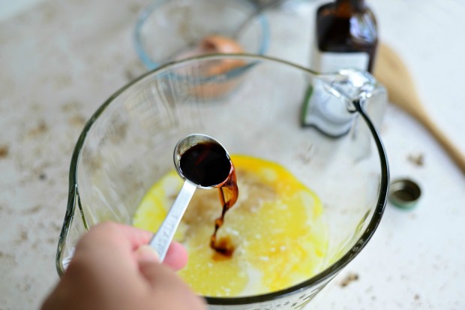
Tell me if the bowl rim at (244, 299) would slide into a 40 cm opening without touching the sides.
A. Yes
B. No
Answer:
A
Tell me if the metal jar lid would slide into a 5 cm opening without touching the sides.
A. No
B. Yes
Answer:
B
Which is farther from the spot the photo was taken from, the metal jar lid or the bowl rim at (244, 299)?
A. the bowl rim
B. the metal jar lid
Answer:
B
